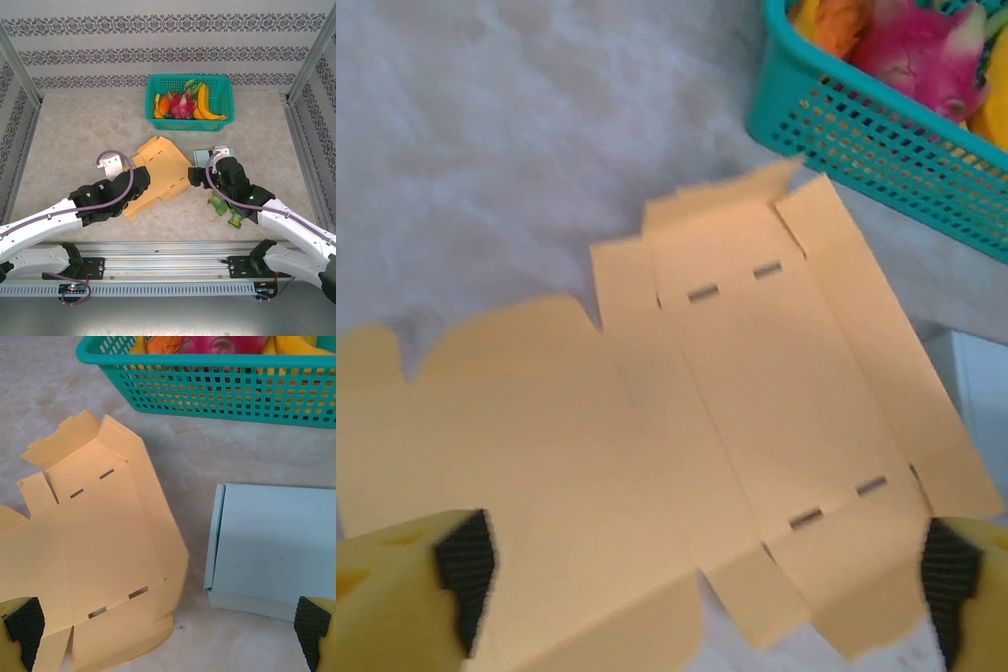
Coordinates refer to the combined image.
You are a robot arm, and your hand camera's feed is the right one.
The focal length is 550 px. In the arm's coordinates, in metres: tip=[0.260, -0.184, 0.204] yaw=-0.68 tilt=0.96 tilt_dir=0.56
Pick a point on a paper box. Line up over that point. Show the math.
Paper box: at (727, 406)
Going straight down, the gripper lands at: (530, 573)
Offset right in the picture ≈ 0.099 m
Offset up in the picture ≈ 0.093 m
Picture right, in the arm's axes = (cos(yaw), sin(yaw)) = (cos(-0.68), sin(-0.68)) = (0.778, -0.629)
Picture up, in the arm's axes = (-sin(yaw), cos(yaw)) = (0.629, 0.778)
Move = offset right × picture right + offset up × picture up = 0.099 × (0.778, -0.629) + 0.093 × (0.629, 0.778) = (0.136, 0.010) m
New position = tip + move = (0.260, -0.184) + (0.136, 0.010) = (0.396, -0.174) m
Length of the move = √(0.136² + 0.010²) = 0.136 m
Lined up already (within 0.02 m)? 0.136 ≥ 0.02, so no
